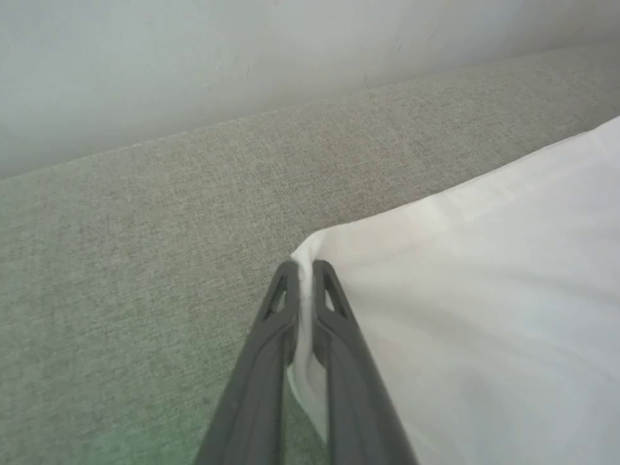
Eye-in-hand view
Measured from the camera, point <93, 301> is 11.0 cm away.
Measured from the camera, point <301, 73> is 26.0 cm away.
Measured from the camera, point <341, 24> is 22.8 cm away.
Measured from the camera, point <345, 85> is 28.7 cm away.
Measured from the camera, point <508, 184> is 16.1 cm away.
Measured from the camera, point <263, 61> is 23.9 cm away.
